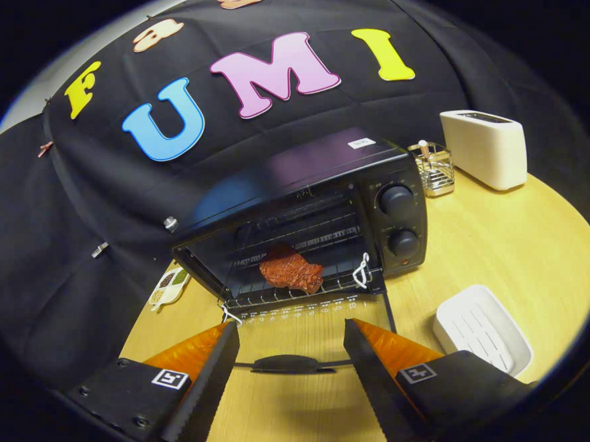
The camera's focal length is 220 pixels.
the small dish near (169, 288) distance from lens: 48.2 cm
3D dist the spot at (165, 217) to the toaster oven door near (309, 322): 73.0 cm
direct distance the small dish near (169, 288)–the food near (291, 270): 41.4 cm
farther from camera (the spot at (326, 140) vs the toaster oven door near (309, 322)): The spot at (326, 140)
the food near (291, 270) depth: 26.3 cm
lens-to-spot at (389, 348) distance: 9.1 cm
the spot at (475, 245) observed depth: 24.6 cm
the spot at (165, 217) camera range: 74.7 cm
